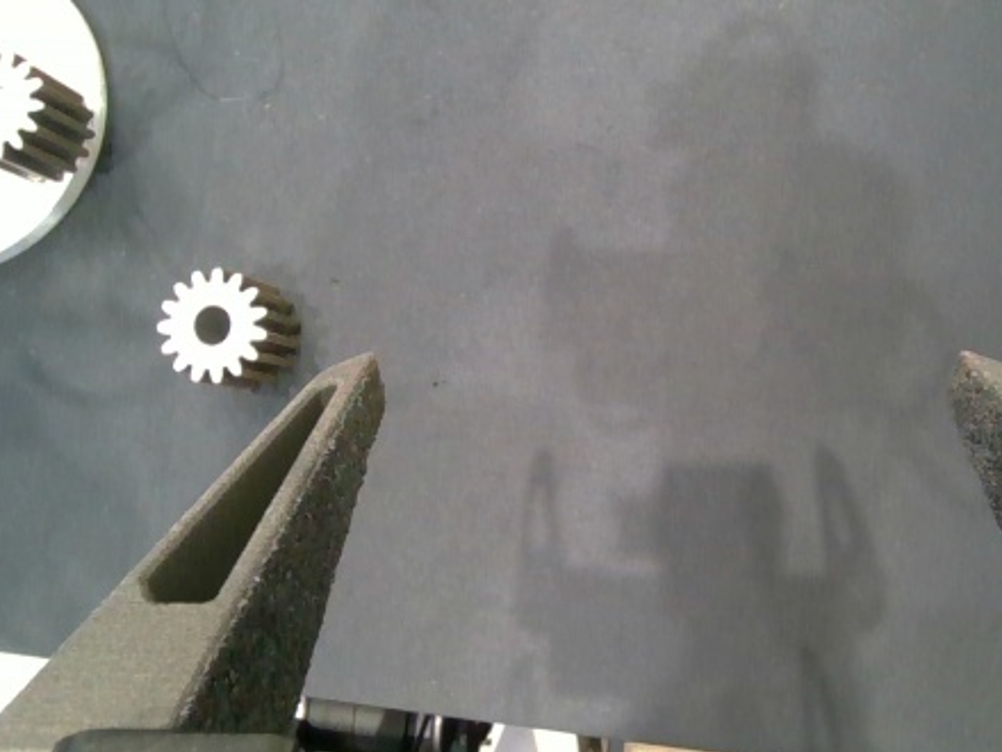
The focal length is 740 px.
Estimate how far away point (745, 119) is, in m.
0.275
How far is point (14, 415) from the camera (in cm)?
30.0
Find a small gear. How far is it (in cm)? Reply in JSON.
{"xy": [231, 327], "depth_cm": 27.6}
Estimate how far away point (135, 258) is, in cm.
29.8
